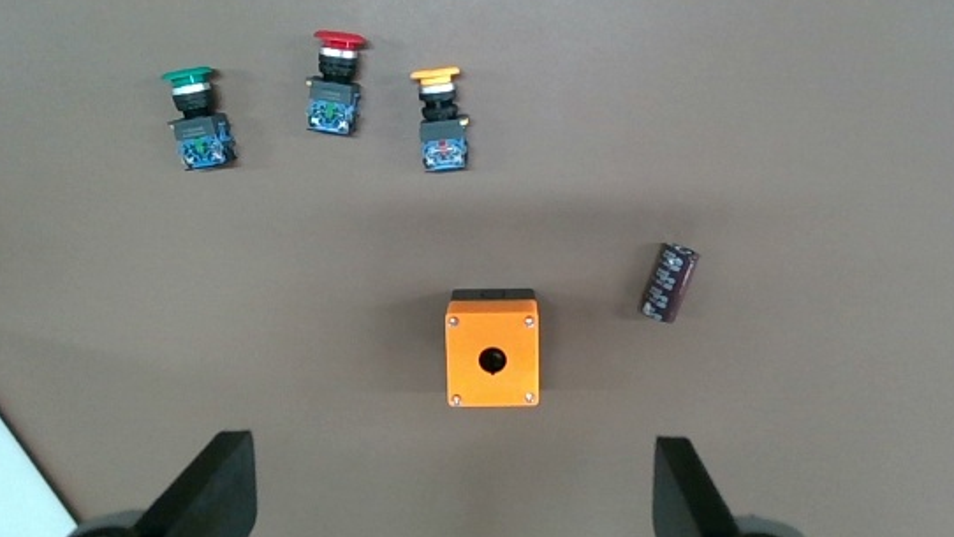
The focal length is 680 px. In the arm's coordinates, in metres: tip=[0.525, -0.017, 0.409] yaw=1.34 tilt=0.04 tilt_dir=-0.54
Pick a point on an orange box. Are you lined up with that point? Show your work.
Orange box: pixel (491, 324)
Where the gripper would land: (494, 200)
Error right in the picture ~ -0.003 m
Error up in the picture ~ -0.088 m
Picture right, in the arm's axes = (cos(yaw), sin(yaw)) = (cos(1.34), sin(1.34)) = (0.229, 0.973)
Picture up, in the arm's axes = (-sin(yaw), cos(yaw)) = (-0.973, 0.229)
Move = error right * picture right + error up * picture up = -0.003 * (0.229, 0.973) + (-0.088) * (-0.973, 0.229) = (0.085, -0.023) m
Target = tip + move = (0.525, -0.017) + (0.085, -0.023) = (0.610, -0.040) m
Distance to move = sqrt(0.085**2 + (-0.023)**2) = 0.088 m
Lined up (within 0.02 m)? 0.088 >= 0.02, so no
